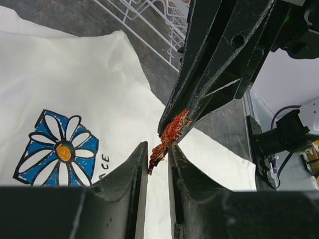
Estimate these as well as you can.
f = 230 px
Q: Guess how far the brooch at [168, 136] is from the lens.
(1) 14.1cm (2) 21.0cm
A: (1)
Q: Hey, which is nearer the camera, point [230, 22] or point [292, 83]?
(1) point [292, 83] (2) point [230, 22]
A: (2)
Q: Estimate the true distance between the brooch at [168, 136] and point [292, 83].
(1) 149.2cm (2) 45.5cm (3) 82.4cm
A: (3)
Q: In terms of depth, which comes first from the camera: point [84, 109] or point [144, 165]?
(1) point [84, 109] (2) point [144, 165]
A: (2)
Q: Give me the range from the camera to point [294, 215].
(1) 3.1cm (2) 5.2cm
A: (1)
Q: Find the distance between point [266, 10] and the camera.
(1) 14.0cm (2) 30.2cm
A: (1)
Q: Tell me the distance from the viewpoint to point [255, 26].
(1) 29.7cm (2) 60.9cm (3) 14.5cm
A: (3)
